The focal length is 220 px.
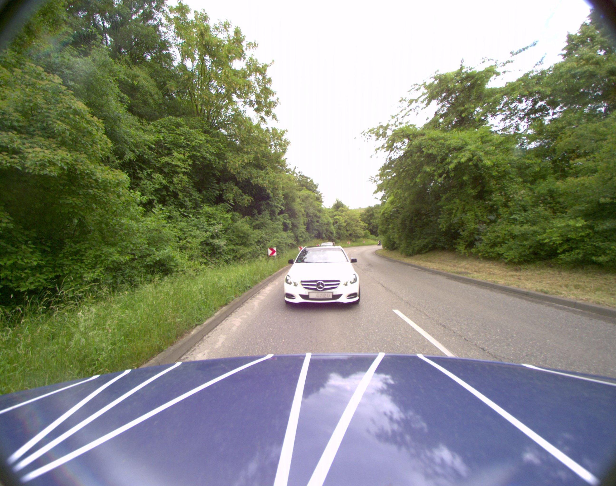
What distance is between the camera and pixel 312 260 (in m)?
7.36

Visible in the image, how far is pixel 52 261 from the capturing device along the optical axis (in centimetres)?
388

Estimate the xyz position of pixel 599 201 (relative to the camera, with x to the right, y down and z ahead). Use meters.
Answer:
(7.86, -1.18, 5.85)

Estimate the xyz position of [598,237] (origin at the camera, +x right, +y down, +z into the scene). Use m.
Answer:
(8.12, -0.23, 6.07)

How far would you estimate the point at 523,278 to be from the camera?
7.39 meters

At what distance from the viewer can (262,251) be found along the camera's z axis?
14.1 m

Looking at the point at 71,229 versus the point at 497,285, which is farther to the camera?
the point at 497,285

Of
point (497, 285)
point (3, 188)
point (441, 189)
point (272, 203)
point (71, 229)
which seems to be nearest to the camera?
point (3, 188)

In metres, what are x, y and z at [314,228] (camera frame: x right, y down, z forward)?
(0.97, -3.08, 38.90)

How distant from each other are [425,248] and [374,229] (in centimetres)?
6129

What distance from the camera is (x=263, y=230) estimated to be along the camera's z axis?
14.7m

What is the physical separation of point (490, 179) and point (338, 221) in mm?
41520

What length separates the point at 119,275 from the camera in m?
5.76

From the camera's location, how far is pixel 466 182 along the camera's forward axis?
29.9 feet

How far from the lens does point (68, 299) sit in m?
4.11

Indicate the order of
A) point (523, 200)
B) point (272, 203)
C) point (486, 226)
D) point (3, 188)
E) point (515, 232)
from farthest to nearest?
point (272, 203), point (486, 226), point (523, 200), point (515, 232), point (3, 188)

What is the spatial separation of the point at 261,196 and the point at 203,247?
12.0 m

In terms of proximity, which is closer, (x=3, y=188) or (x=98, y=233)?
(x=3, y=188)

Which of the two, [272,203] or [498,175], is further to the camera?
[272,203]

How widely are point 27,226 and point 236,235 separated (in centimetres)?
832

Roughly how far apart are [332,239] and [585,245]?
41137mm

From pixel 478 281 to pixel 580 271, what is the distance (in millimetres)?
2424

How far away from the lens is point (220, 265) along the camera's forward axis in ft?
33.5
